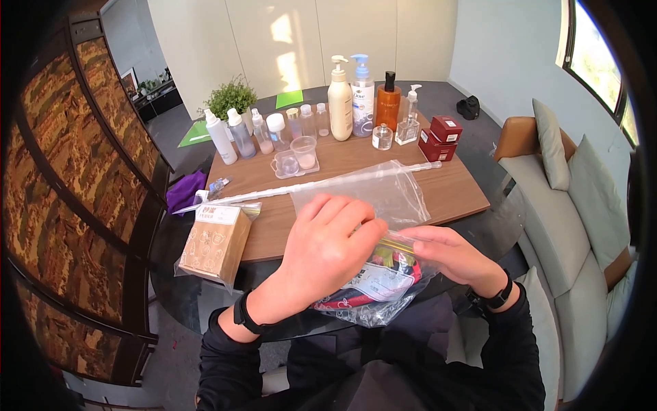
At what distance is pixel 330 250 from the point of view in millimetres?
173

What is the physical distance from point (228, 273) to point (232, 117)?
0.384 metres

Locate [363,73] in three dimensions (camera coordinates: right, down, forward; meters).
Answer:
(0.099, -0.314, 0.457)

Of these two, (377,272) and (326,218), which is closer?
(326,218)

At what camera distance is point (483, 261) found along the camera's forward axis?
0.194m

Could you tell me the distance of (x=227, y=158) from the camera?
0.565 m

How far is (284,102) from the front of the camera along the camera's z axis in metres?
2.139

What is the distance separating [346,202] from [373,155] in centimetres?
38.9

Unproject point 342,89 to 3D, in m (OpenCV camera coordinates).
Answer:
(0.045, -0.265, 0.466)

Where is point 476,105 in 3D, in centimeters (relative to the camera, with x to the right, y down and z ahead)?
(153.8, -93.1, 155.6)

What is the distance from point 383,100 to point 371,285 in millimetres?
488

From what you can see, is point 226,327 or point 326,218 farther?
point 226,327

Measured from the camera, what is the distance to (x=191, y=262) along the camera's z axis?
1.113 feet

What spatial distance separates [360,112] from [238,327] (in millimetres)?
549

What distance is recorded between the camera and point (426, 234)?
0.227m

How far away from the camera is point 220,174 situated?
56.1 cm

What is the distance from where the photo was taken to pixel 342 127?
55.0 centimetres

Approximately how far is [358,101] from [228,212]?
1.361 ft

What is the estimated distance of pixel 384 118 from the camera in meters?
0.571

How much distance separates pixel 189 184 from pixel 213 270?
0.328 m
